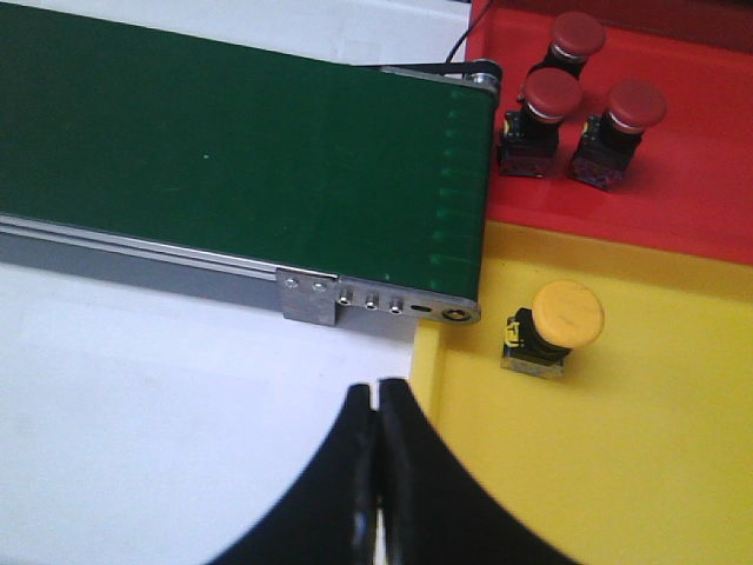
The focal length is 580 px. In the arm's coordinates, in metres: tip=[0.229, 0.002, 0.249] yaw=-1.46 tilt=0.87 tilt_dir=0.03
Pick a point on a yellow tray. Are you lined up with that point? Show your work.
Yellow tray: at (620, 458)
Going straight down, the gripper lands at: (351, 533)
Error right in the image ≈ 0.159 m
Error up in the image ≈ 0.039 m
Image right, in the arm's axes = (cos(yaw), sin(yaw)) = (cos(-1.46), sin(-1.46)) = (0.111, -0.994)
Image up, in the arm's axes = (-sin(yaw), cos(yaw)) = (0.994, 0.111)
Move = error right * image right + error up * image up = 0.159 * (0.111, -0.994) + 0.039 * (0.994, 0.111) = (0.056, -0.154) m
New position = tip + move = (0.229, 0.002) + (0.056, -0.154) = (0.285, -0.152) m
Length of the move = sqrt(0.056^2 + (-0.154)^2) = 0.164 m
Lined up (within 0.02 m)? 0.164 >= 0.02, so no
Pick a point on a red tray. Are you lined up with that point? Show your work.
Red tray: at (684, 200)
Going straight down, the gripper lands at: (351, 533)
Error right in the image ≈ 0.245 m
Error up in the image ≈ 0.221 m
Image right, in the arm's axes = (cos(yaw), sin(yaw)) = (cos(-1.46), sin(-1.46)) = (0.111, -0.994)
Image up, in the arm's axes = (-sin(yaw), cos(yaw)) = (0.994, 0.111)
Move = error right * image right + error up * image up = 0.245 * (0.111, -0.994) + 0.221 * (0.994, 0.111) = (0.247, -0.219) m
New position = tip + move = (0.229, 0.002) + (0.247, -0.219) = (0.476, -0.217) m
Length of the move = sqrt(0.247^2 + (-0.219)^2) = 0.330 m
Lined up (within 0.02 m)? 0.330 >= 0.02, so no
